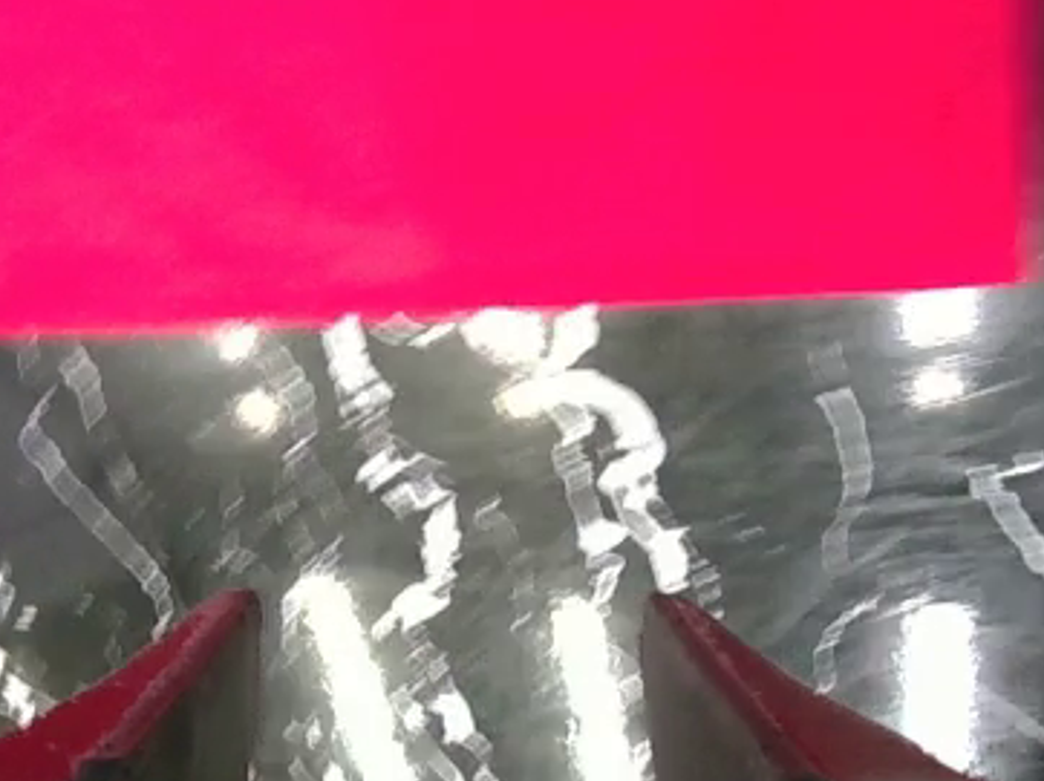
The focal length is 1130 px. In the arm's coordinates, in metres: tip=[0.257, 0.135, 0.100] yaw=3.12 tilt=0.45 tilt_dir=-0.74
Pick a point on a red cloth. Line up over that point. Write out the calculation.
Red cloth: pixel (4, 50)
Going straight down, the gripper lands at: (616, 325)
Error right in the image ≈ -0.130 m
Error up in the image ≈ 0.045 m
Image right, in the arm's axes = (cos(yaw), sin(yaw)) = (cos(3.12), sin(3.12)) = (-1.000, 0.022)
Image up, in the arm's axes = (-sin(yaw), cos(yaw)) = (-0.022, -1.000)
Move = error right * image right + error up * image up = -0.130 * (-1.000, 0.022) + 0.045 * (-0.022, -1.000) = (0.129, -0.048) m
Target = tip + move = (0.257, 0.135) + (0.129, -0.048) = (0.386, 0.087) m
Distance to move = sqrt(0.129^2 + (-0.048)^2) = 0.138 m
Lined up to begin with (within 0.02 m)? 0.138 >= 0.02, so no
